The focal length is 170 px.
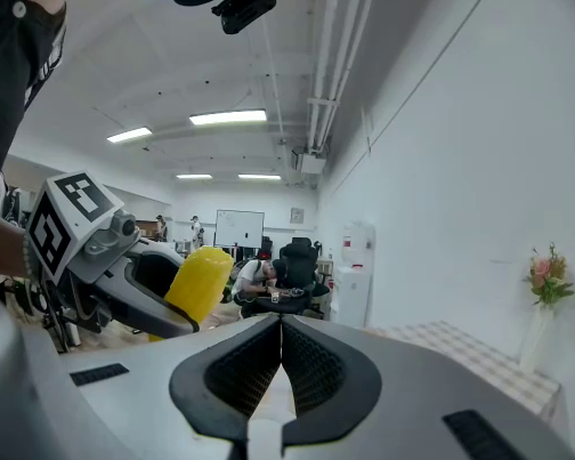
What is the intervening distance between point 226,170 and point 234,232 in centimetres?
226.5

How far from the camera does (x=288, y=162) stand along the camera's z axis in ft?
14.235

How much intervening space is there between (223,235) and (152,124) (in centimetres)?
338.8

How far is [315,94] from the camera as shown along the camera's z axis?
5.533ft

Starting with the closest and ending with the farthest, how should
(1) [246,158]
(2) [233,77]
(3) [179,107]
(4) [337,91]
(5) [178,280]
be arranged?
1. (5) [178,280]
2. (4) [337,91]
3. (2) [233,77]
4. (3) [179,107]
5. (1) [246,158]

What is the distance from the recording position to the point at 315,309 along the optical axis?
2430 millimetres

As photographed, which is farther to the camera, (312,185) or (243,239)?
(312,185)

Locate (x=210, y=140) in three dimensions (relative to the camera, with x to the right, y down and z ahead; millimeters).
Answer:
(-1975, -2297, 3917)

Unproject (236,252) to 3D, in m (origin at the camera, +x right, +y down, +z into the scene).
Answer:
(-1.570, 0.708, 5.163)

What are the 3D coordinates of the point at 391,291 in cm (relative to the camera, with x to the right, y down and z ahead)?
(79.3, 46.7, 115.1)

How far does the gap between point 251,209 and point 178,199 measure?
2594mm

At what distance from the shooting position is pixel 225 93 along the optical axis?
100.46 inches

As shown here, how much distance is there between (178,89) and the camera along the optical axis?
2327 millimetres

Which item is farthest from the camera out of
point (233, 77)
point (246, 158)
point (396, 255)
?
point (246, 158)

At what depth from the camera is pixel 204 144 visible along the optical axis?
4.066m

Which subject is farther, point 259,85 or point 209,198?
point 209,198

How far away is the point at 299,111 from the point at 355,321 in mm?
3574

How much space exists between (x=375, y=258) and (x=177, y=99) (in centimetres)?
428.5

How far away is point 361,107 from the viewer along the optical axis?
6.052ft

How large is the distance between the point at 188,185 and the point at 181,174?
1.473 ft

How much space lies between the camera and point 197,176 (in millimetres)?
5078

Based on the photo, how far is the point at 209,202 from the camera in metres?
5.224

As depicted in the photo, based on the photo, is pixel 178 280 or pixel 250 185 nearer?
pixel 178 280
